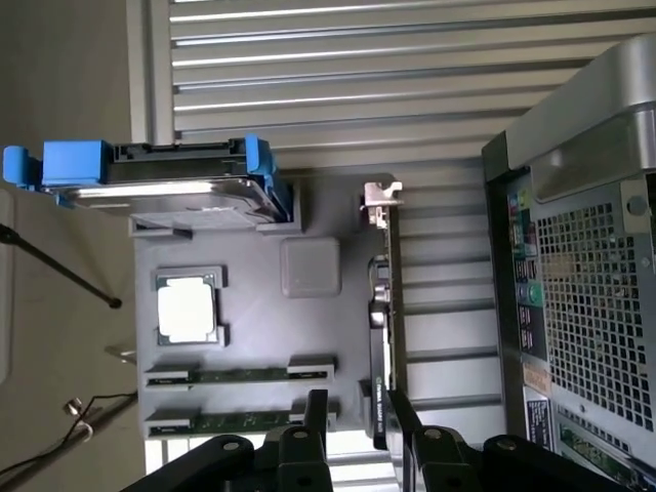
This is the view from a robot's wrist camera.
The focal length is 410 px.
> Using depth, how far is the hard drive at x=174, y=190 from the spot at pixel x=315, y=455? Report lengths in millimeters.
140
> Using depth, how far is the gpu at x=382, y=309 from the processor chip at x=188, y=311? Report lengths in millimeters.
157
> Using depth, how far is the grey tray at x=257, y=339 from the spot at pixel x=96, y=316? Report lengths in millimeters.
1103
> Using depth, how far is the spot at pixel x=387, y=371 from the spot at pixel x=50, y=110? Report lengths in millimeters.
1440
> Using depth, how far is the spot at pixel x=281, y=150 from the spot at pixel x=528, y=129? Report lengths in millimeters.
189
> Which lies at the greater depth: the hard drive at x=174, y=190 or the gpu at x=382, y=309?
gpu
